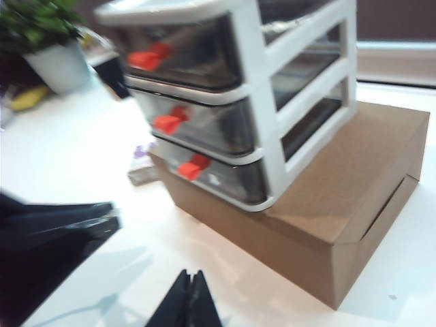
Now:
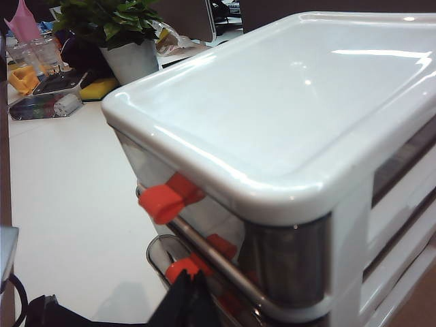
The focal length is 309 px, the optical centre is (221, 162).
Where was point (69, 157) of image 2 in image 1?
[15, 161]
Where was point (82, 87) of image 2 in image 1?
[10, 99]
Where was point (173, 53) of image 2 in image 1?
[98, 53]
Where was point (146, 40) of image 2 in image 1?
[71, 40]
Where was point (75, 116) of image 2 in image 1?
[10, 126]
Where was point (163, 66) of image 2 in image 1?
[91, 65]
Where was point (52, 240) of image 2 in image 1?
hidden
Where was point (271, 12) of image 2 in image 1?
out of view
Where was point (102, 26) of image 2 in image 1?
[22, 32]
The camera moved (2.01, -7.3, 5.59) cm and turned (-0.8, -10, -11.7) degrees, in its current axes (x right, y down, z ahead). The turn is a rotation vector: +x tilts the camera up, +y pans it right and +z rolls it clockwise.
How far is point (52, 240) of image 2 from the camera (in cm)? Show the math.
In image 1: hidden, so can't triangulate
Depth ≈ 44.9 cm
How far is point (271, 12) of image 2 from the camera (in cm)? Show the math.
In image 1: out of view, so can't triangulate
Depth ≈ 74.3 cm
